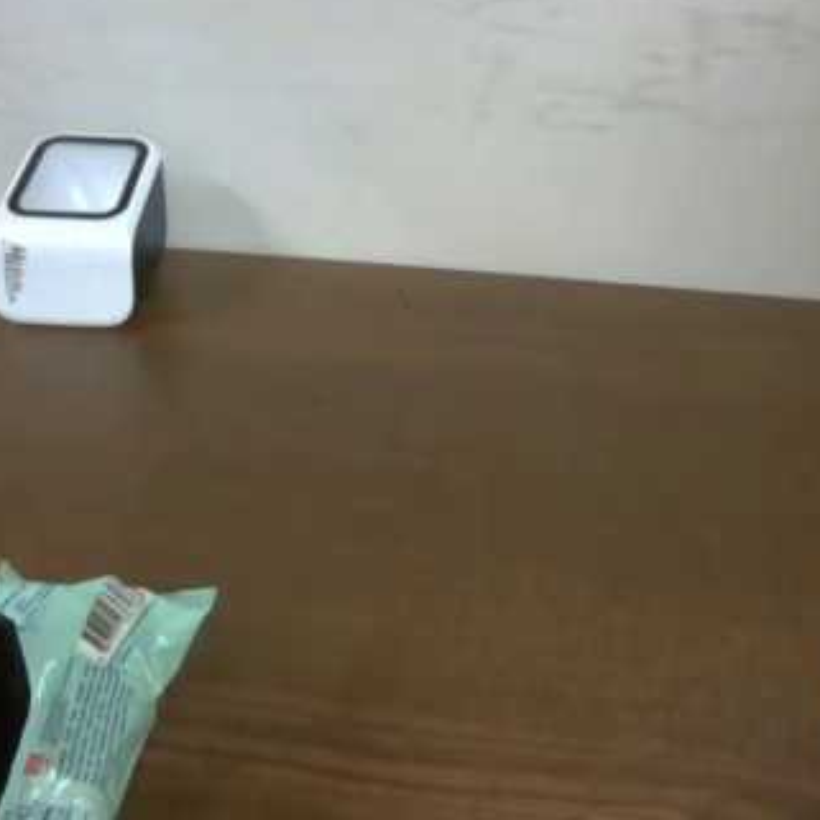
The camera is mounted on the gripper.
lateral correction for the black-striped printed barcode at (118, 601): left
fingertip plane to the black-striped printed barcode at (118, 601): 5.5 inches
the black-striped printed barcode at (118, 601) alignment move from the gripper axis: left 4.0 inches, down 4.4 inches
